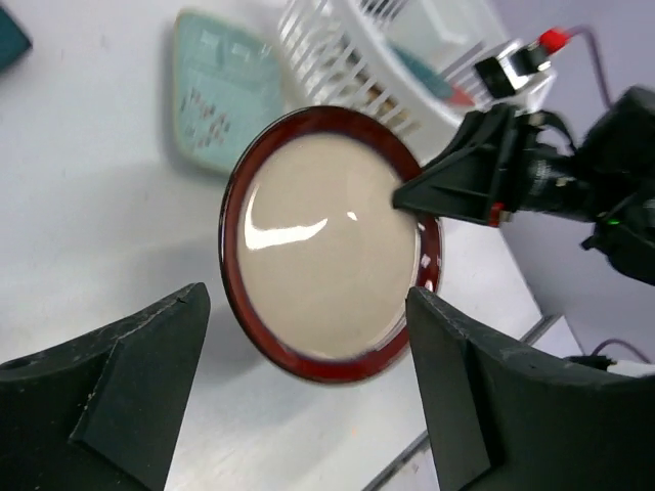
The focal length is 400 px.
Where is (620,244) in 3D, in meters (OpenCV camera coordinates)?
(0.255, -0.004, 0.337)

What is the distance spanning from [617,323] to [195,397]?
29.15 inches

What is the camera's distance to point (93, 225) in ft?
1.129

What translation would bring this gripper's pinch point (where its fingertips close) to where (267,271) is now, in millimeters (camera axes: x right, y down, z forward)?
(-28, -3, 108)

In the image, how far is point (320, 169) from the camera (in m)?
0.291

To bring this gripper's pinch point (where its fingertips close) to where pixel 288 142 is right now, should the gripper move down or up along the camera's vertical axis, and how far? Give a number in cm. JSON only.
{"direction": "up", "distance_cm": 9.1}

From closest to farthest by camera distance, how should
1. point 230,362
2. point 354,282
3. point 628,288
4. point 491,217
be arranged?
point 354,282 < point 491,217 < point 230,362 < point 628,288

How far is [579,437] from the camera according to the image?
0.175 feet

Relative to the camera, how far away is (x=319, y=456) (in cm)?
39.1

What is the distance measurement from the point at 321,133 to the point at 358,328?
0.144m

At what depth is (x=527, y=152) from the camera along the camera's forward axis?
1.035 ft

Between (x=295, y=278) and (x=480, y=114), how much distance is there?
22.0 cm

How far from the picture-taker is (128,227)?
36.1 centimetres

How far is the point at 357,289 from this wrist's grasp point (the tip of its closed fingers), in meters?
0.153

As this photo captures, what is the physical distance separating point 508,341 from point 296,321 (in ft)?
0.604

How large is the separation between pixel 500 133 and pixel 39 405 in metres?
0.337

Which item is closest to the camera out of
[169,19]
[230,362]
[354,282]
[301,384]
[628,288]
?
[354,282]

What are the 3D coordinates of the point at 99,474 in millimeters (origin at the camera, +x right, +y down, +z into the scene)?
(-45, 46, 82)

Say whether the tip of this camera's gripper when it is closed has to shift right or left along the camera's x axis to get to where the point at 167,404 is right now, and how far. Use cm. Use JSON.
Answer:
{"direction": "left", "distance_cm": 3.8}

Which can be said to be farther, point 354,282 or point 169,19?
point 169,19

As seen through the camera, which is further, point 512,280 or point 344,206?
point 512,280

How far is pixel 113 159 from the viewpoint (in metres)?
0.375

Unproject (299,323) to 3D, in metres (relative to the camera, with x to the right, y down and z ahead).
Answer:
(-0.013, 0.049, 0.265)

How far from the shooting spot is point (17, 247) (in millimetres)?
307

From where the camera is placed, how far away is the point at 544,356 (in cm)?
8.2

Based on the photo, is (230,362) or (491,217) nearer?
(491,217)

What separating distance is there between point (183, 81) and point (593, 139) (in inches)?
15.78
